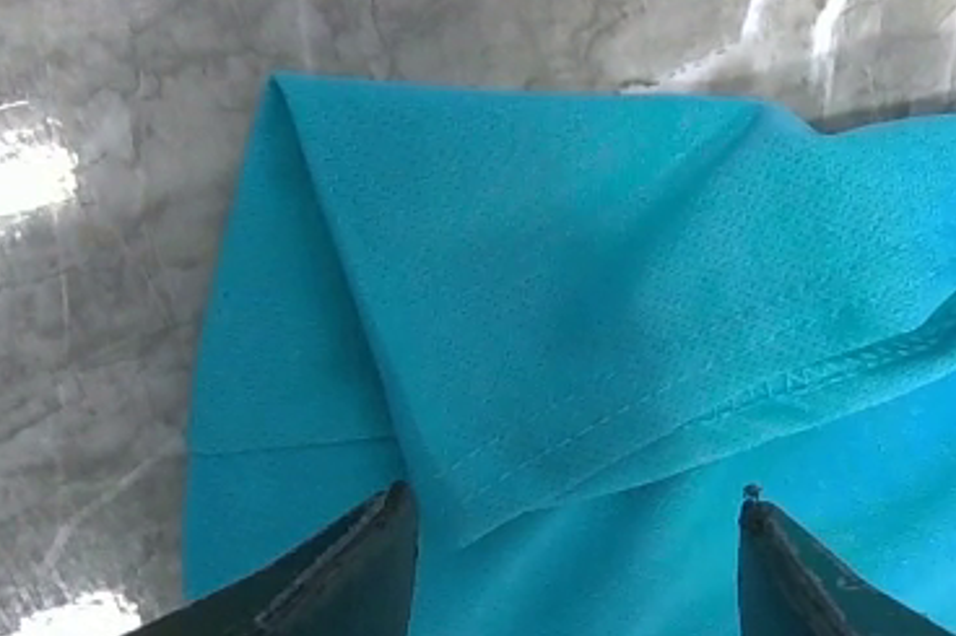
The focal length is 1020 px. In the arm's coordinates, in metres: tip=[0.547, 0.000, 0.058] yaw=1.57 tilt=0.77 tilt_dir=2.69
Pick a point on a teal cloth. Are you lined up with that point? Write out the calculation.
Teal cloth: pixel (593, 315)
Spot straight below the gripper: (511, 465)
Offset right in the picture ≈ 0.015 m
Offset up in the picture ≈ 0.025 m
Picture right, in the arm's axes = (cos(yaw), sin(yaw)) = (cos(1.57), sin(1.57)) = (0.001, 1.000)
Picture up, in the arm's axes = (-sin(yaw), cos(yaw)) = (-1.000, 0.001)
Move = offset right * picture right + offset up * picture up = 0.015 * (0.001, 1.000) + 0.025 * (-1.000, 0.001) = (-0.025, 0.015) m
Target = tip + move = (0.547, 0.000) + (-0.025, 0.015) = (0.522, 0.015) m
Distance to move = sqrt((-0.025)^2 + 0.015^2) = 0.029 m
Lined up (within 0.02 m)? 0.029 >= 0.02, so no
